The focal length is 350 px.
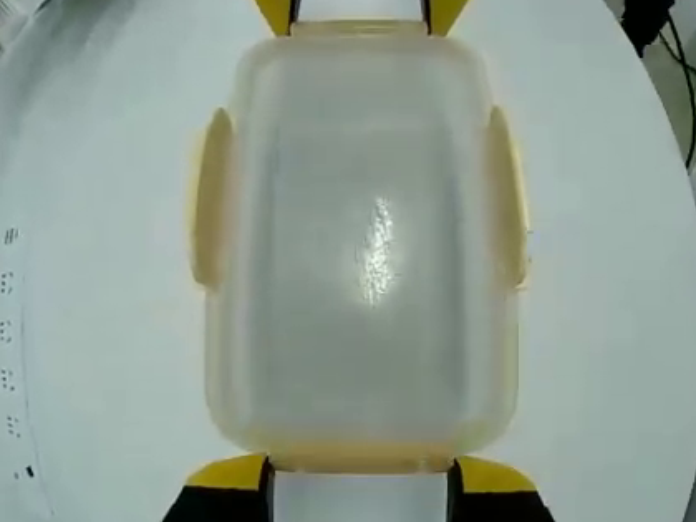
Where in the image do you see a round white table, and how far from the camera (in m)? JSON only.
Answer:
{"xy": [88, 300], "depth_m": 0.188}

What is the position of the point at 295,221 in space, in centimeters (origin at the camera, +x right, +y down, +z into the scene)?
(-2.6, -2.0, 17.1)

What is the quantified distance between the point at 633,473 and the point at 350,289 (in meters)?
0.238

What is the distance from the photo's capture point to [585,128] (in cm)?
19.7

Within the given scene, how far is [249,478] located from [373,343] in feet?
0.291

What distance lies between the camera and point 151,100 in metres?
0.215

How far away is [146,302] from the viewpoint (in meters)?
0.186

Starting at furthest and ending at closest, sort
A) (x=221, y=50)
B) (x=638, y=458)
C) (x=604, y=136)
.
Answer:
(x=221, y=50), (x=604, y=136), (x=638, y=458)

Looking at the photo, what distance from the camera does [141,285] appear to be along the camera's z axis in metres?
0.188

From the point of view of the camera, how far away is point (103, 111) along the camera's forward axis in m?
0.218

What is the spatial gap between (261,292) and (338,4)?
232mm

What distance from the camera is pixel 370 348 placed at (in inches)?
6.22

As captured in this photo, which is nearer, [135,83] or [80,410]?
[80,410]

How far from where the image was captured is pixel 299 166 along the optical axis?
0.577 feet

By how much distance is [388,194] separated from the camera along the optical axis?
171mm

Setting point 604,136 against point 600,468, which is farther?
point 604,136

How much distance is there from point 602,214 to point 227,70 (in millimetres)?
274

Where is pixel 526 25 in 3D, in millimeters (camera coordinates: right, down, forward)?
(145, -204, 218)
